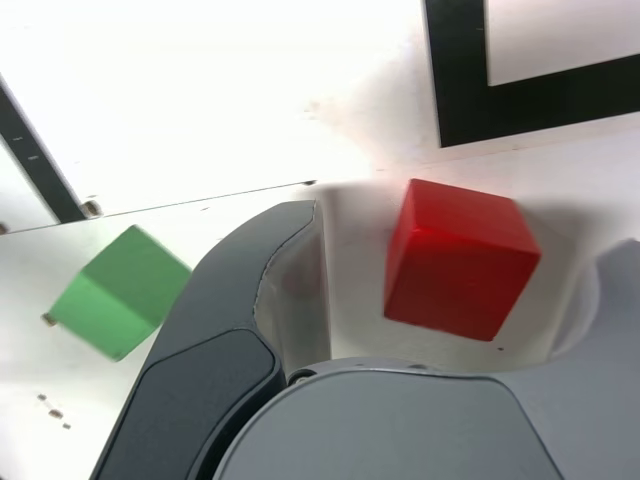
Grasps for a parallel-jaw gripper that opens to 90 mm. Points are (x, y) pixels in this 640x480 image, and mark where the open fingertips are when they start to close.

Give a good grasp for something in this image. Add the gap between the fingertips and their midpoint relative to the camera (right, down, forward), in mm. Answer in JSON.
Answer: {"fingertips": [[363, 226], [546, 237]], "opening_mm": 67, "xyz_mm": [52, -3, 148]}

